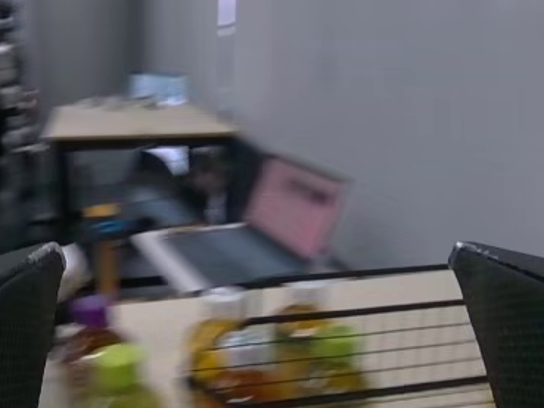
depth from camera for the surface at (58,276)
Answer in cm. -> ~9.5cm
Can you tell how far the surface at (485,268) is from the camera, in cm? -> ~9.8cm
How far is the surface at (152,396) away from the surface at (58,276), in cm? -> ~33.1cm
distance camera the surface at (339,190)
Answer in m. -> ~1.210m
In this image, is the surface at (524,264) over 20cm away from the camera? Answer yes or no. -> no
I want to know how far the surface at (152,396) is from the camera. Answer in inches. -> ~15.7in
